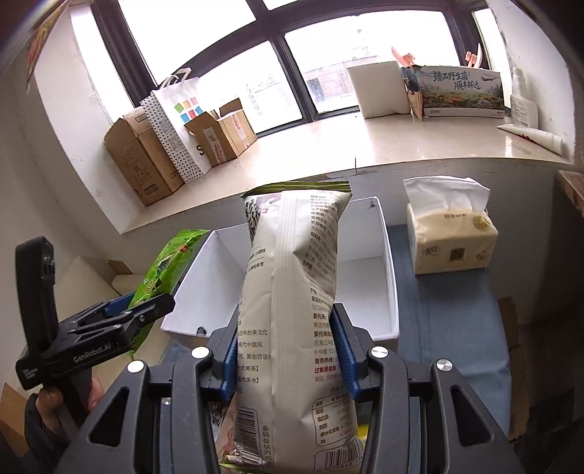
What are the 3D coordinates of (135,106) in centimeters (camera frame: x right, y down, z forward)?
(-80.4, -77.1, 78.8)

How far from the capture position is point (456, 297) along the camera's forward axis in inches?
9.96

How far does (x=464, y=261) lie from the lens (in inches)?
10.20

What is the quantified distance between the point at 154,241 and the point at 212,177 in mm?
306

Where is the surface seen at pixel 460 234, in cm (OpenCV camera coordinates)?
(23.3, -2.5, 23.8)

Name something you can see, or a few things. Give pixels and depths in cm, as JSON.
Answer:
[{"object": "white snack bag", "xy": [292, 313], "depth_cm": 9.5}]

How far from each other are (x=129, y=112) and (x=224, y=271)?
2.436ft

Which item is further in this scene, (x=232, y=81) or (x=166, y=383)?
(x=232, y=81)

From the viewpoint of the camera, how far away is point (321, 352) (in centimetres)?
8.9

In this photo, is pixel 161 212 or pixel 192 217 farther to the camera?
pixel 161 212

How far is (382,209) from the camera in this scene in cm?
39.3

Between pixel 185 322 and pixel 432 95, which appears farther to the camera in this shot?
pixel 432 95

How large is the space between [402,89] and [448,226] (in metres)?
0.511

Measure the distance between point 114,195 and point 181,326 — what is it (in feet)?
2.617

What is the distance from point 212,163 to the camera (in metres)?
0.786

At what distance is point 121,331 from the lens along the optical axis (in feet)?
0.391

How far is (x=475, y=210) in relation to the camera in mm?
231

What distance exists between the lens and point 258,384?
7.9 centimetres
